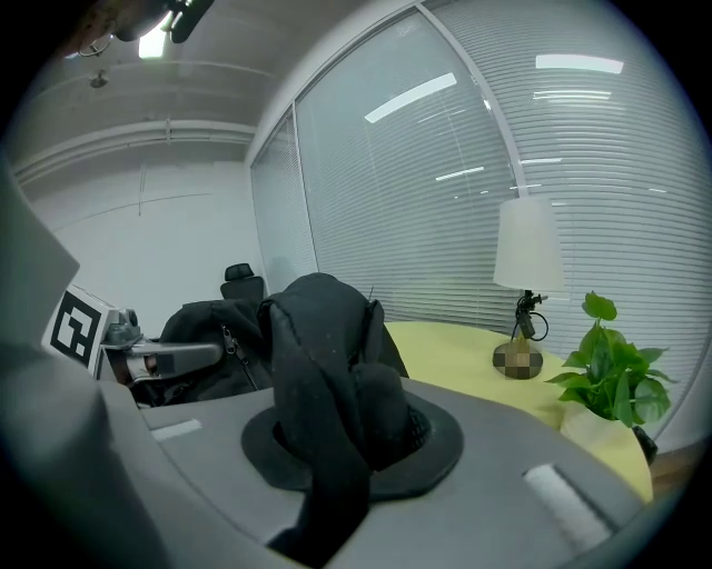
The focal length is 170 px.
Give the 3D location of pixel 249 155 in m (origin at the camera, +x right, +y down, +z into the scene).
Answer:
(-1.333, -1.629, 1.567)

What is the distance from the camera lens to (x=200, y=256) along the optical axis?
148.3cm

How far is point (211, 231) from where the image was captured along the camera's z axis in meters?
1.540

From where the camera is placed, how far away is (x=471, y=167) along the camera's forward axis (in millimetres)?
448

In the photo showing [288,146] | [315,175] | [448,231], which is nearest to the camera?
[448,231]

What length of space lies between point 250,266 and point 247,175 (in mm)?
1187

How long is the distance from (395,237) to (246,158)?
2.375 m

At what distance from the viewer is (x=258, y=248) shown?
72.86 inches

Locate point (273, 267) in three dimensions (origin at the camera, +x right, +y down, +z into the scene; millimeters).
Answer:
(-875, -190, 1646)

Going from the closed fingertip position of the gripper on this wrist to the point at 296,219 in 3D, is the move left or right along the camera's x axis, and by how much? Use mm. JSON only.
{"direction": "left", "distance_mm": 444}

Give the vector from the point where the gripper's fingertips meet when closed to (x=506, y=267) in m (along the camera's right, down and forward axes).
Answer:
(0.321, -0.091, 0.175)

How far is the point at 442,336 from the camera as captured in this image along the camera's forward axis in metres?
0.569

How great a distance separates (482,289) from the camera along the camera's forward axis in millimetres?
529

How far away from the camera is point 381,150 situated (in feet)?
2.101

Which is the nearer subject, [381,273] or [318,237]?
[381,273]

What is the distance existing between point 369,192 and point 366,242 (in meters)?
0.243

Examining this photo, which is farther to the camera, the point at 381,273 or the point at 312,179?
the point at 312,179

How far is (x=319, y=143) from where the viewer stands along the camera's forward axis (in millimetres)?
855

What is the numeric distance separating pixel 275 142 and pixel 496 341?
2068mm

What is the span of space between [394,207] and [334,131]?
2.063ft

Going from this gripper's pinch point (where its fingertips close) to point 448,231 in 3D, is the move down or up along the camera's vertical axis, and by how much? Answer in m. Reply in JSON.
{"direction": "up", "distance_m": 0.253}

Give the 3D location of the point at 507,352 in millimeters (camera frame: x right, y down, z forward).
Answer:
(392, 175, 331)

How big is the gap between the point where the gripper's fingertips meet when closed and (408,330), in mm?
621

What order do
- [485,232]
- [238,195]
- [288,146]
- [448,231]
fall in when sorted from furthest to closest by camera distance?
[238,195], [288,146], [448,231], [485,232]

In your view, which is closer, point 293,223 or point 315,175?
point 315,175

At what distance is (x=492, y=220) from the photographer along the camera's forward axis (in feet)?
1.494

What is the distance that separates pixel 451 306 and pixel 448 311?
27 mm
